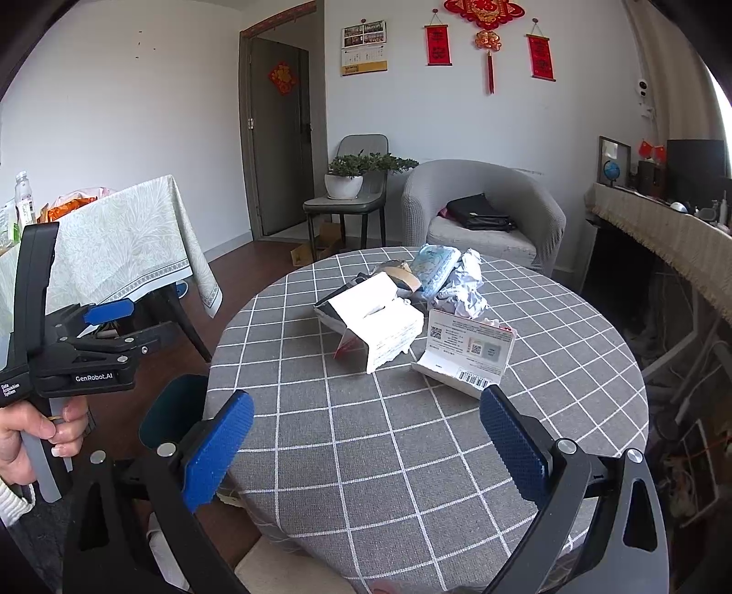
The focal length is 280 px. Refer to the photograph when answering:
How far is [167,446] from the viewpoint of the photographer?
2.39 inches

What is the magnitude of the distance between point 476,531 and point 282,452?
0.136 meters

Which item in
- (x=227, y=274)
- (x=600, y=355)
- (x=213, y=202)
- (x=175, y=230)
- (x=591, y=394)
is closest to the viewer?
(x=591, y=394)

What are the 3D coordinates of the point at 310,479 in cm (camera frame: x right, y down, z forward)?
(-3.4, 10.8, 15.1)

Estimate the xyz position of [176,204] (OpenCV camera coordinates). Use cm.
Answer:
(-50.5, -27.9, 59.1)

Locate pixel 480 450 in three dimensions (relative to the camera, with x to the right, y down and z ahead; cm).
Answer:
(7.9, 9.7, 16.3)

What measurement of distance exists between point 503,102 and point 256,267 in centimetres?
192.6

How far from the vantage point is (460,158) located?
143.1cm

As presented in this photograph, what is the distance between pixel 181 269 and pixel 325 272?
48.3cm

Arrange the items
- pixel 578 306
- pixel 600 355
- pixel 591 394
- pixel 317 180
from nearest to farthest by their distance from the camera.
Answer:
pixel 591 394 < pixel 600 355 < pixel 578 306 < pixel 317 180

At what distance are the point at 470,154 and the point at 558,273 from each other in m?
0.907

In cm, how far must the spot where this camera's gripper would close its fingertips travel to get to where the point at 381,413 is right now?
8.2

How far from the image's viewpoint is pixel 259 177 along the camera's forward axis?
2246 mm

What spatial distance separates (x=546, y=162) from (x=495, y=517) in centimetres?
174.7

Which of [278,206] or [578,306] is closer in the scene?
[578,306]

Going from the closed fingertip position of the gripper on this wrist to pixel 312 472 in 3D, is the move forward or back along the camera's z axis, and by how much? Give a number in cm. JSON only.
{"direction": "forward", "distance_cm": 2.7}

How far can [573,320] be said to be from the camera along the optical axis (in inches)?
11.26

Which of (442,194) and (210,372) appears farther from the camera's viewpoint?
(442,194)

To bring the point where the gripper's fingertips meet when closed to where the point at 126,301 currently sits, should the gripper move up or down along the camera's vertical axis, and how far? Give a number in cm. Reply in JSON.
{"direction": "up", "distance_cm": 4.3}

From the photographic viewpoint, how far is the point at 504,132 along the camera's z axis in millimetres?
1237

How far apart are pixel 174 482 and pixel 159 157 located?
220.9cm

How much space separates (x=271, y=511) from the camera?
0.129 meters

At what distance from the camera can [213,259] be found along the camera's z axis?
208.4 cm

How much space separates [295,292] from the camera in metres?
0.367

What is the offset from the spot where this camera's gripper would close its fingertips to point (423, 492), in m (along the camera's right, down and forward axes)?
(0.034, 0.076, 0.012)

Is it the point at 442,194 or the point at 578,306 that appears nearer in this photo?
the point at 578,306

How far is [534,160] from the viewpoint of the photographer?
4.064 feet
